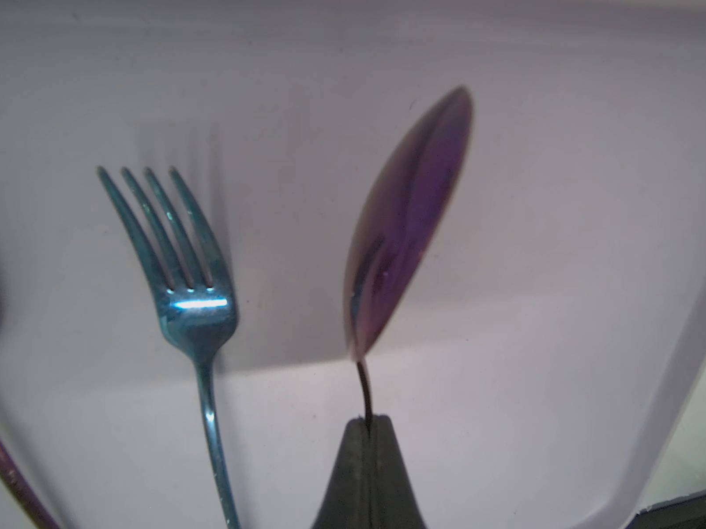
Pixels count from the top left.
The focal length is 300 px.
Question: How far is the blue fork at column 196, row 303 from me, looking through this camera? Answer in a sentence.
Answer: The blue fork at column 196, row 303 sits 4.0 in from the camera.

Question: Depth estimate for the surface at column 570, row 503, please. Answer in a sentence.
Answer: Relative to the camera, the surface at column 570, row 503 sits at a depth of 6.8 in.

Question: Depth check: which is nearer the camera, the surface at column 153, row 172 or the surface at column 140, row 501? Answer in a sentence.
Answer: Between the surface at column 153, row 172 and the surface at column 140, row 501, the one more in the foreground is the surface at column 153, row 172.

Question: Taking depth into account, what's the distance between the blue fork at column 196, row 303 and the surface at column 140, row 501? Answer in a sentence.
Answer: The Euclidean distance from the blue fork at column 196, row 303 to the surface at column 140, row 501 measures 3.5 in.

Question: Which is closer: the surface at column 538, row 243, the surface at column 663, row 363? Answer in a sentence.
Answer: Checking the surface at column 538, row 243 against the surface at column 663, row 363, the one with less depth is the surface at column 538, row 243.

Question: How far off is the surface at column 153, row 172 from the surface at column 538, row 243? Answer in a sentence.
Answer: The 3D distance between the surface at column 538, row 243 and the surface at column 153, row 172 comes to 5.2 in.

Question: does the surface at column 575, row 126 exceed 9 in in distance from the camera
Answer: No.

